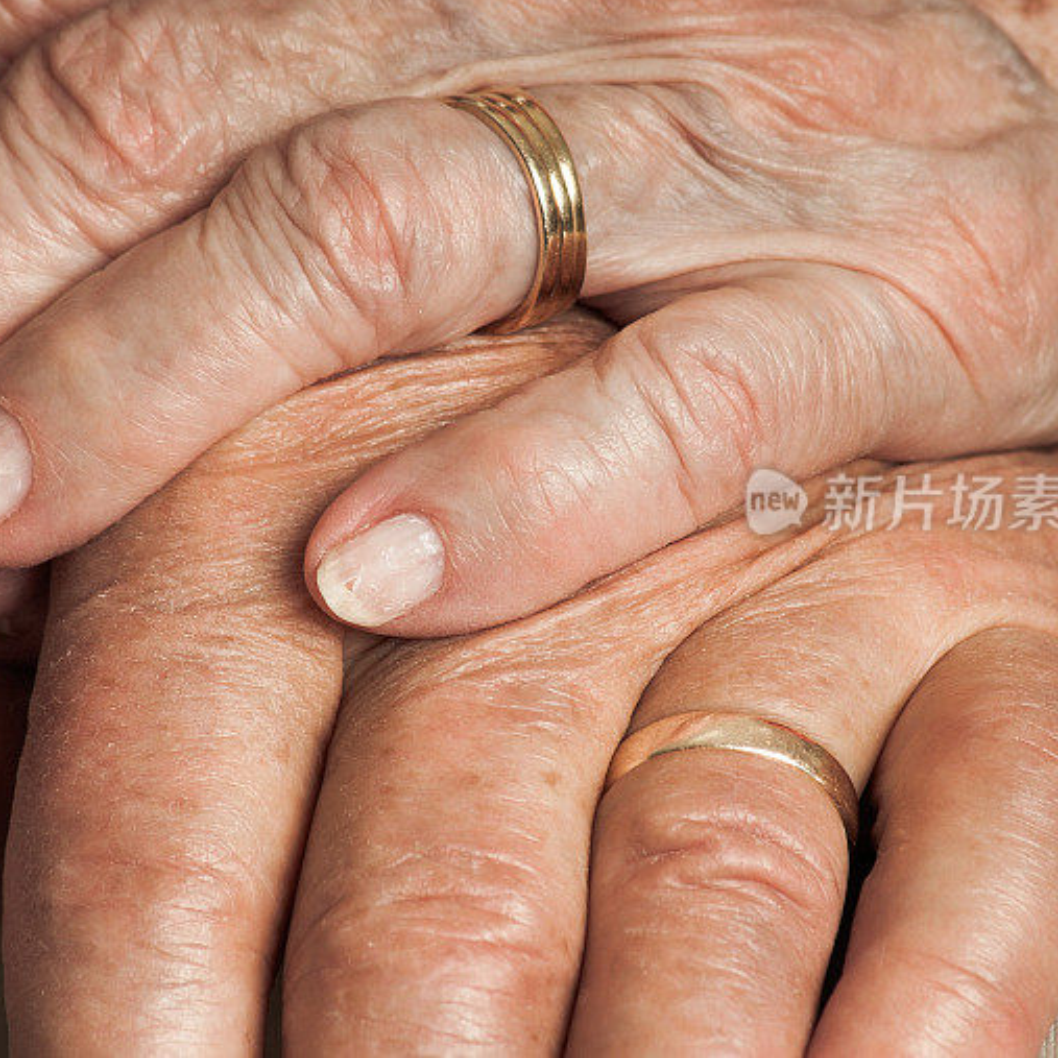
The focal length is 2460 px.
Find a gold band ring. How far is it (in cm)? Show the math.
Pixel: (741, 743)
Edge pixels: (635, 731), (854, 783)
Span in the image = sqrt((854 - 635)**2 + (783 - 731)**2) = 225 px
Actual span ~ 2.1 cm
Distance = focal length * actual span / span in the image = 2460 * 2.1 / 225 = 23.0 cm
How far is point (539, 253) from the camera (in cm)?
24.3
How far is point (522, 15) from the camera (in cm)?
25.6
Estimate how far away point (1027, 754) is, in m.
0.228
